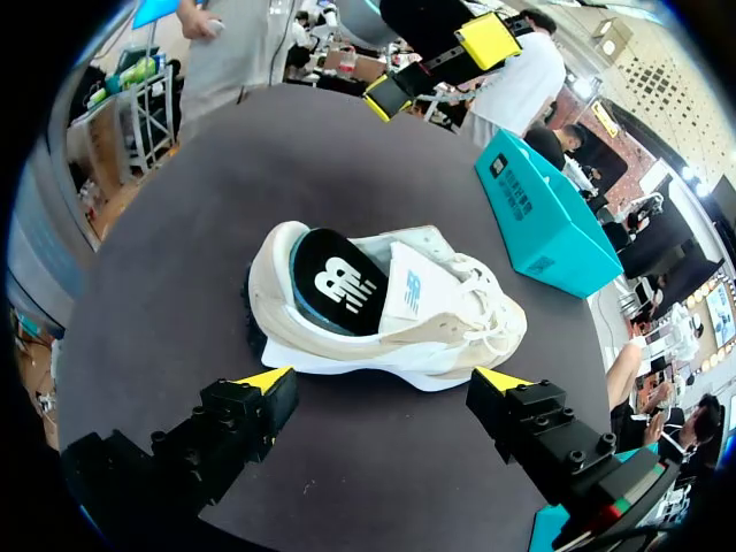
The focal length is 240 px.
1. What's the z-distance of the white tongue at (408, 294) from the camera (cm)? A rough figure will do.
15 cm
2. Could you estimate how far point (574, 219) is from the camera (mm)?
518 mm
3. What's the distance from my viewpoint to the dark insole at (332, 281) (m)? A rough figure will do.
0.15 m
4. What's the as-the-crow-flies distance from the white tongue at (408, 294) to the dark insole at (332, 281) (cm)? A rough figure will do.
5 cm
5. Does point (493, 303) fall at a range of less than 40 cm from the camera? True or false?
True
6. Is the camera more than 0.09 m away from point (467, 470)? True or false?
True
